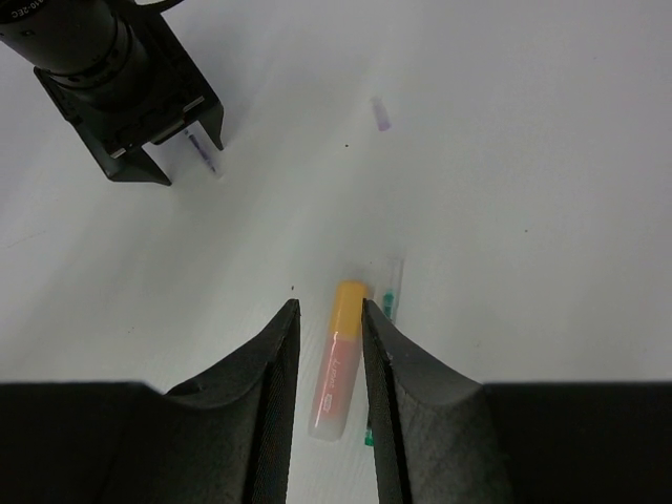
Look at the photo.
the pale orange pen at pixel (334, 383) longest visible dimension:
120 millimetres
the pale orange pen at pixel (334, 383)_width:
27 millimetres
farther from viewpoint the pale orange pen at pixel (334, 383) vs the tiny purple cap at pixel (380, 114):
the tiny purple cap
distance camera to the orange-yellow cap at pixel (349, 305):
315 millimetres
